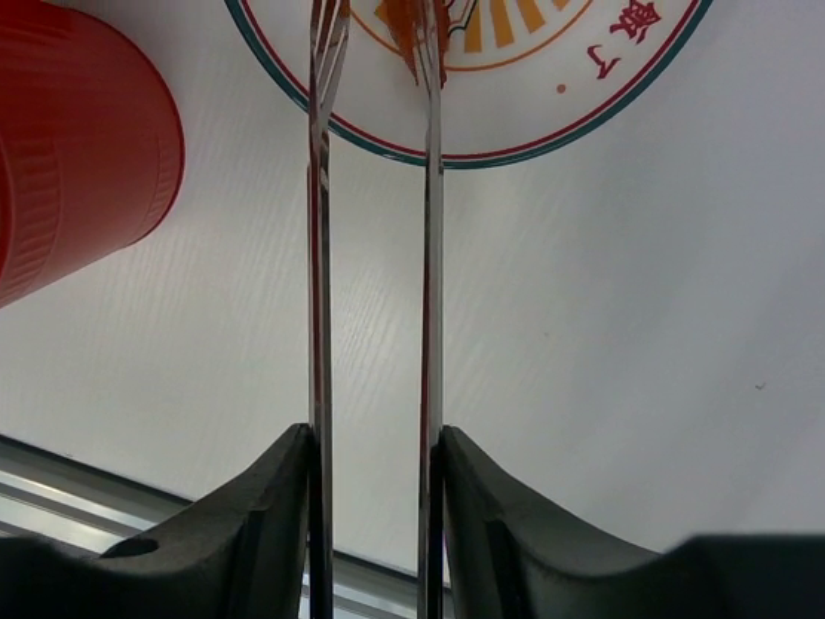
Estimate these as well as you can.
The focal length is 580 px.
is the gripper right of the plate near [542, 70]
no
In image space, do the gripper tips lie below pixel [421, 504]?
no
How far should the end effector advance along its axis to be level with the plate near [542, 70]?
0.166 meters
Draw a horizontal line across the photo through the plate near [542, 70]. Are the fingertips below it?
yes
